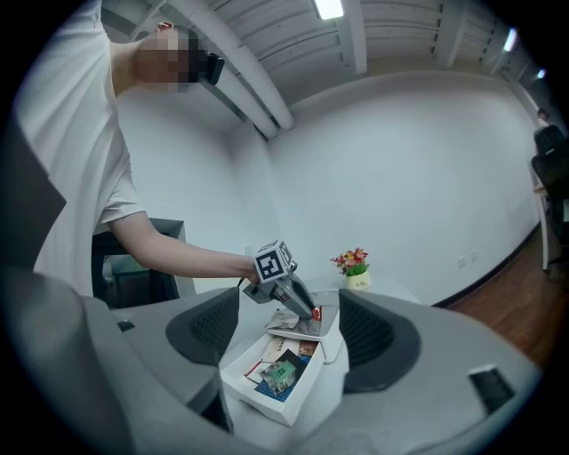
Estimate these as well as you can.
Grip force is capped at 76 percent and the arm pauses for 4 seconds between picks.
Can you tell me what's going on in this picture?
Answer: A person in a white T-shirt holds a device with a black-and-white marker cube over a white table with an open box of colourful items and a small pot of flowers, seen between two dark gripper fingers.
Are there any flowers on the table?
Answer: Yes, there is a small bunch of colourful flowers on the table.
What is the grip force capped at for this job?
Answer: The grip force is capped at 76 percent.
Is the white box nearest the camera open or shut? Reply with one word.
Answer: Open
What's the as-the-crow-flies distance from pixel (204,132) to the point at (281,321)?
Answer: 173.0 centimetres
